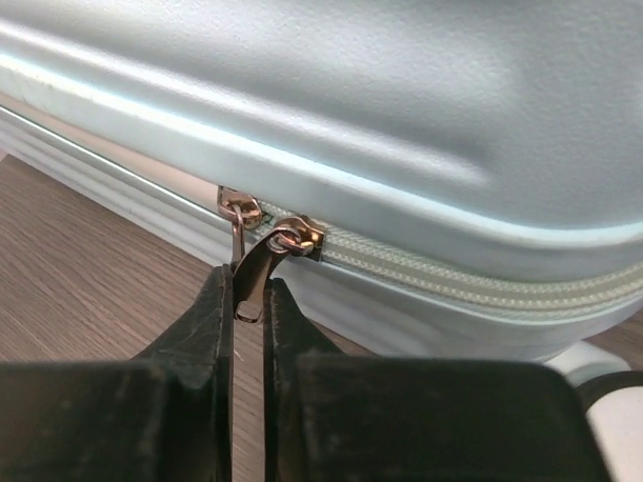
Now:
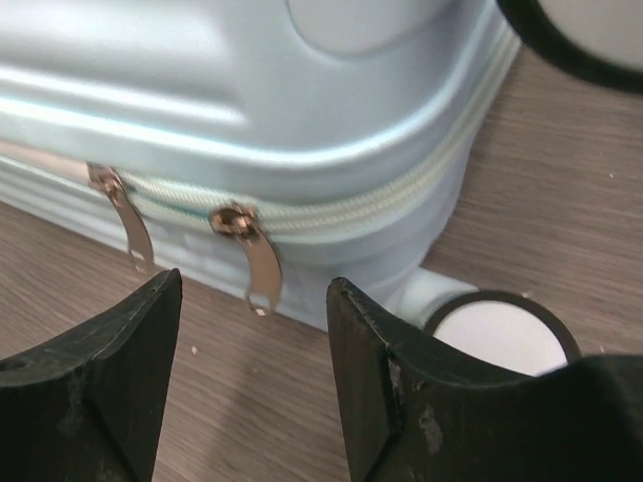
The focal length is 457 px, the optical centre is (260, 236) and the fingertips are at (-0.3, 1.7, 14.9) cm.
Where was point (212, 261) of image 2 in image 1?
[323, 297]
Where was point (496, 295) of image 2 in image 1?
out of view
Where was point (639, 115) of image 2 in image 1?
out of view
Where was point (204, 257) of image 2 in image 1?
[315, 292]
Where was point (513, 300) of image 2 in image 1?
out of view
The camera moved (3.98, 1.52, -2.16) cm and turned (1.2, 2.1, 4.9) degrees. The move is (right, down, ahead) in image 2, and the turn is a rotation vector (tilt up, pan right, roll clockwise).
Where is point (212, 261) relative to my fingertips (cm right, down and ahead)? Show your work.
Same point in image 1: (323, 297)
Lens distortion: small
Corrected for the turn = (323, 297) rotated by (-1.2, -2.1, -4.9) degrees = (312, 302)
Parallax in x = 312 - 212 = 100 px
Pixels from centre = 312 - 260 = 52 px
Depth = (focal length × move right - pixels from centre × move ahead) / parallax = (457 × 3.98 - 52 × (-2.16)) / 100 = (1818.86 - (-112.32)) / 100 = 1931.18 / 100 = 19.3 cm
Right of the camera = (x - centre x) × depth / focal length = (212 - 260) × 19.3 / 457 = -2.0 cm
Down from the camera = (y - centre y) × depth / focal length = (261 - 236) × 19.3 / 457 = 1.1 cm
From the fingertips = (right, down, depth) - fingertips = (-2.0, 1.1, 19.3) - (-0.3, 1.7, 14.9) = (-1.7, -0.6, 4.4) cm
Between the fingers? no
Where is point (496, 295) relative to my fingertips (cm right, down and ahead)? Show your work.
Same point in image 1: out of view, so can't triangulate
Estimated depth ≈ 17.1 cm
Right of the camera = (x - centre x) × depth / focal length = (496 - 260) × 17.1 / 457 = 8.8 cm
Down from the camera = (y - centre y) × depth / focal length = (295 - 236) × 17.1 / 457 = 2.2 cm
From the fingertips = (right, down, depth) - fingertips = (8.8, 2.2, 17.1) - (-0.3, 1.7, 14.9) = (9.1, 0.5, 2.2) cm
Between the fingers? no
